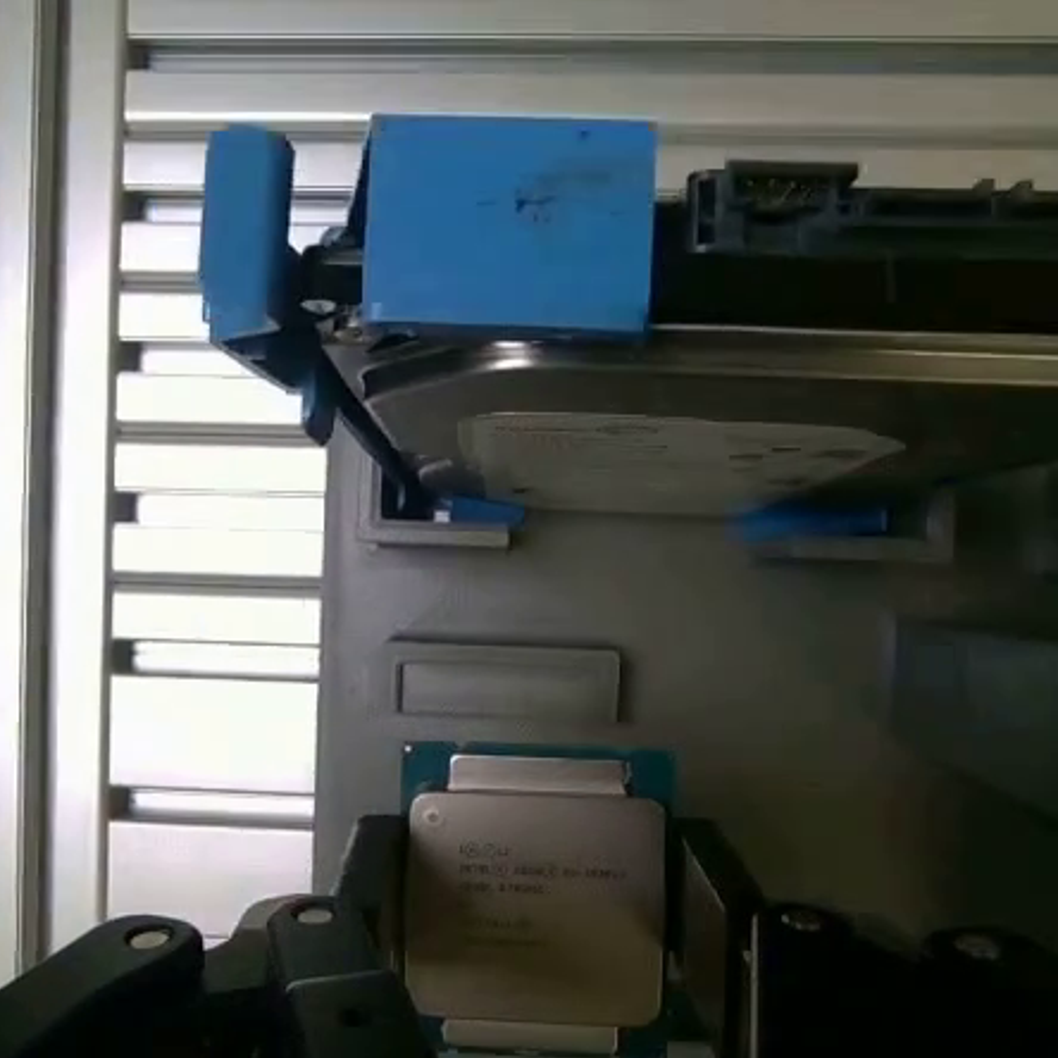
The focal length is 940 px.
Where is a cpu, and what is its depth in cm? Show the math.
Pixel: (534, 918)
Endpoints: (529, 1050), (538, 757)
Apparent span = √((538 − 529)² + (1050 − 757)²) = 293 px
Physical span ≈ 4.3 cm
Distance = focal length × physical span ÷ apparent span = 940 × 4.3 ÷ 293 = 13.8 cm
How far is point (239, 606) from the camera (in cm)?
25.2
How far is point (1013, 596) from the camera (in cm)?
22.9
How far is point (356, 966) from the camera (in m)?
0.092
